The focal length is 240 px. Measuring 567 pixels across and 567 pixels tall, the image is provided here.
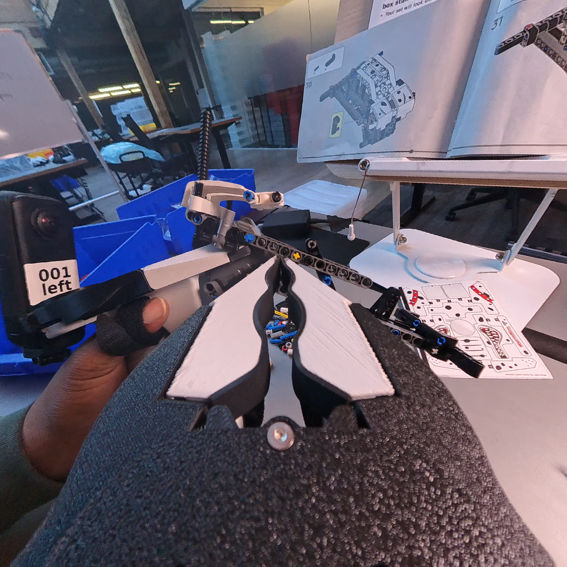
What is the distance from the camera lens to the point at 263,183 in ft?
10.55

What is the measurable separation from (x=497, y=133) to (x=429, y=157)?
5.2 cm

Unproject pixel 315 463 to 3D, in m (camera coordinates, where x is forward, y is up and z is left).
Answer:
(0.047, -0.036, -0.006)

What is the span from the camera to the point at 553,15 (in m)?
0.17

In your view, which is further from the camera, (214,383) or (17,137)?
(17,137)

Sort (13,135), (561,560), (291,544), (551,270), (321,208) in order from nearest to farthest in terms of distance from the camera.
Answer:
(291,544) < (561,560) < (551,270) < (321,208) < (13,135)

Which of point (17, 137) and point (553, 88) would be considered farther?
point (17, 137)

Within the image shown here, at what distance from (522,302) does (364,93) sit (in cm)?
30.4

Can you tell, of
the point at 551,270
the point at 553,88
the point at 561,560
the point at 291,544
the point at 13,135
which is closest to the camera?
the point at 291,544

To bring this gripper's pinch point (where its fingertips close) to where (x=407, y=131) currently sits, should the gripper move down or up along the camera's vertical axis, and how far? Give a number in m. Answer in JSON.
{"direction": "up", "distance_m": 0.141}

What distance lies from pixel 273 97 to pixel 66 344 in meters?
5.41

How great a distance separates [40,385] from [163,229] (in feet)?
1.19

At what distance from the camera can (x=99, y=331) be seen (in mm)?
144

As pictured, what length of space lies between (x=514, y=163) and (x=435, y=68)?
4.51 inches

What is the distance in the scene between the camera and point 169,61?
182.27 inches

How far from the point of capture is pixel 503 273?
0.32 meters

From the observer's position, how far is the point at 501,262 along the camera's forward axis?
32.0 cm

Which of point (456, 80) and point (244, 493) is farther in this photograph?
point (456, 80)

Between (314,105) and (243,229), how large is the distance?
0.879 feet

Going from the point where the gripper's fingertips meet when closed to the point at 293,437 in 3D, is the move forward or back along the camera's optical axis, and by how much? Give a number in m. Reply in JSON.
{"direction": "back", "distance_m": 0.101}

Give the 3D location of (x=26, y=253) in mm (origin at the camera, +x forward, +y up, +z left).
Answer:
(166, 21, 179)

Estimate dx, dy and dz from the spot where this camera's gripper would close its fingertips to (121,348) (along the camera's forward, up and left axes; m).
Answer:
(-0.003, -0.056, 0.102)

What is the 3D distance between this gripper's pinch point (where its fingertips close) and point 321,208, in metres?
1.14

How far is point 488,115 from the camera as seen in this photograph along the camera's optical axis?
200mm

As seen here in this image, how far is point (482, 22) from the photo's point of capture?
7.94 inches

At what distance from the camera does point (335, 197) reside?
4.216 ft

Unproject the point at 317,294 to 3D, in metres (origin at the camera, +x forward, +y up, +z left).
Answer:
(0.102, -0.005, -0.015)
